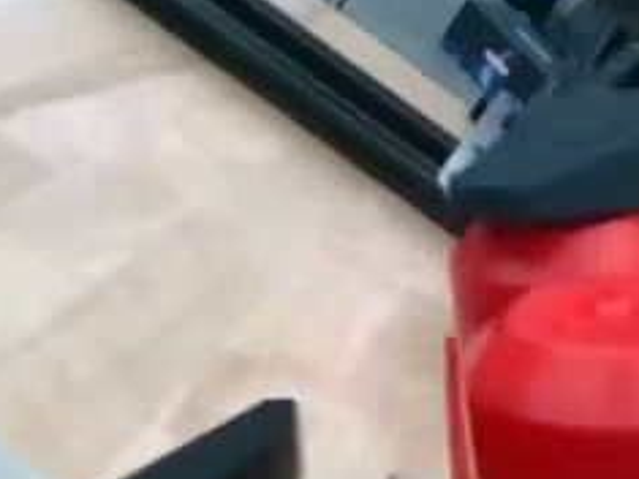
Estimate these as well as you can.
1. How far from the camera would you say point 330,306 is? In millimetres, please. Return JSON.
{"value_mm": 387}
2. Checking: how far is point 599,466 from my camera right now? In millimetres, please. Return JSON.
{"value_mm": 71}
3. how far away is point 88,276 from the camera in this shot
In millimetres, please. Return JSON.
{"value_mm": 336}
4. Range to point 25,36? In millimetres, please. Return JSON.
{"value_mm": 432}
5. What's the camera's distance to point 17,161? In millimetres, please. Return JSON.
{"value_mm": 365}
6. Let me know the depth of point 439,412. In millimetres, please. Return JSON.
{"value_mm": 368}
